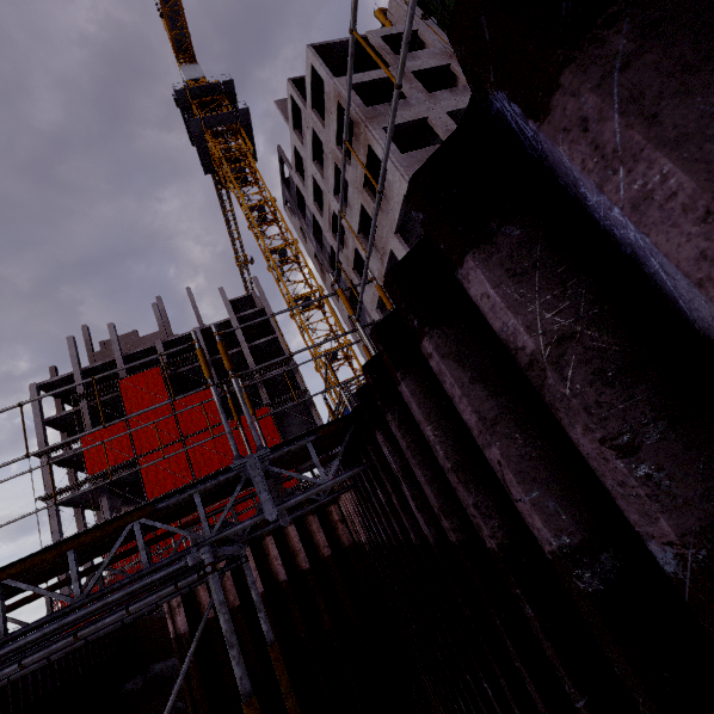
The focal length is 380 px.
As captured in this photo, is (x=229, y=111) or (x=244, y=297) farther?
(x=244, y=297)

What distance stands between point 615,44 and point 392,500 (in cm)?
352

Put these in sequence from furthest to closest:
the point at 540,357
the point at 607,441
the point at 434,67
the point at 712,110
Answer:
1. the point at 434,67
2. the point at 540,357
3. the point at 607,441
4. the point at 712,110

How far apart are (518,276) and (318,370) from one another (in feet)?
90.7

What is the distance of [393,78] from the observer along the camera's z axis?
73.0 inches

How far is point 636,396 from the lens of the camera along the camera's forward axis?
2.96ft

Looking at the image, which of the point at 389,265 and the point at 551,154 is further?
the point at 389,265

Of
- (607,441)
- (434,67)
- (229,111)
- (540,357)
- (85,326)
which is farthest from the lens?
(85,326)

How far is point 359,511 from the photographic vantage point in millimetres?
5915

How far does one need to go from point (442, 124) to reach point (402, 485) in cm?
2290

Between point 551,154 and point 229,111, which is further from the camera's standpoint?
point 229,111

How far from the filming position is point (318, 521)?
325 inches

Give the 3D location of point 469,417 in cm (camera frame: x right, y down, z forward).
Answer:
(44, 24, 151)

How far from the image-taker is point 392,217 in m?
21.4

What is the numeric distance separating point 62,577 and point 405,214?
3786 cm

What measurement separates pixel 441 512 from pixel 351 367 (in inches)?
948

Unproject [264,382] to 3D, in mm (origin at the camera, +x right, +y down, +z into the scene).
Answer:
(-9947, 2771, 40580)

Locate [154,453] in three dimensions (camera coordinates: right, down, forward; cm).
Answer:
(-1778, 844, 3303)

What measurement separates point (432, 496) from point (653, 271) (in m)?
1.82

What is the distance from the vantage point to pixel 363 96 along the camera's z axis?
76.2 feet

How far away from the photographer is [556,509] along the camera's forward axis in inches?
50.9

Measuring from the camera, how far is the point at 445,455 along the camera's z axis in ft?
6.20

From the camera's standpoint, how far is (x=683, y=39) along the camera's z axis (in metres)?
0.60
